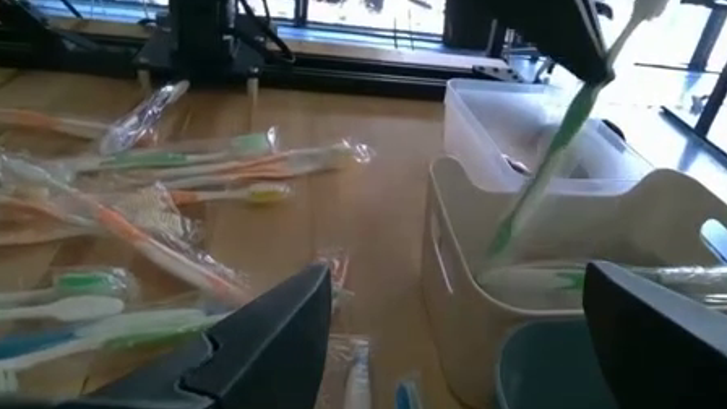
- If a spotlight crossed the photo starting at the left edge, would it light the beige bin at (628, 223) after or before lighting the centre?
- after
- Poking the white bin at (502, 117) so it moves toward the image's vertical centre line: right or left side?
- right
